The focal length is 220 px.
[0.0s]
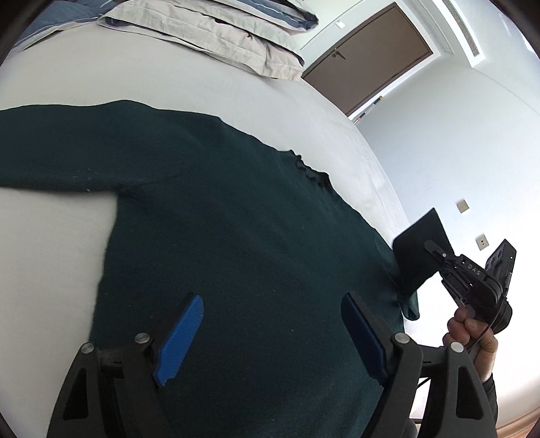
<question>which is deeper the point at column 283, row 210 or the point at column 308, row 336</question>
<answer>The point at column 283, row 210</answer>
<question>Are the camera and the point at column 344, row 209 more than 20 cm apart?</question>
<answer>Yes</answer>
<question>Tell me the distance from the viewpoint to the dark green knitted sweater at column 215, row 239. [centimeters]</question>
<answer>About 18.5 cm</answer>
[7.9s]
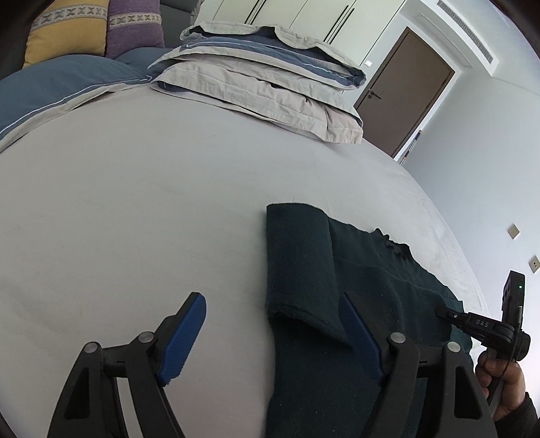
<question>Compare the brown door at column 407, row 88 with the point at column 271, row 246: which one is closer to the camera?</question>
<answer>The point at column 271, row 246</answer>
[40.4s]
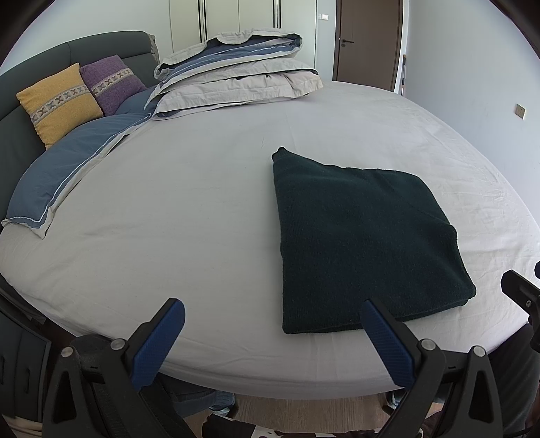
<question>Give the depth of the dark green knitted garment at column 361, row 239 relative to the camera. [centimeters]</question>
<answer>About 22.8 cm</answer>
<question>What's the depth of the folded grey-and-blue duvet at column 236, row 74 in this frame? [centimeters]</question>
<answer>About 71.1 cm</answer>
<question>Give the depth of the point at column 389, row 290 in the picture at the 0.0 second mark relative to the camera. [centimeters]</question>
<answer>About 35.5 cm</answer>
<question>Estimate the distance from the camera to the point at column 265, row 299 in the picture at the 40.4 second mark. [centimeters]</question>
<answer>About 21.9 cm</answer>
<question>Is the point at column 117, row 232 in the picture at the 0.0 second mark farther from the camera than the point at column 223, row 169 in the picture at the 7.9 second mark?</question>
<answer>No</answer>
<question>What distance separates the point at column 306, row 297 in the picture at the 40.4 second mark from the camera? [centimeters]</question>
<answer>About 19.1 cm</answer>
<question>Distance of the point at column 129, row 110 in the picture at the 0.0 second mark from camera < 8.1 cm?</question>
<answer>No</answer>
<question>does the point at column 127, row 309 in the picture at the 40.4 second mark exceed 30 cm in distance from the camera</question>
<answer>No</answer>
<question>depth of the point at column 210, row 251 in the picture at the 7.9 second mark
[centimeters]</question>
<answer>About 21.1 cm</answer>
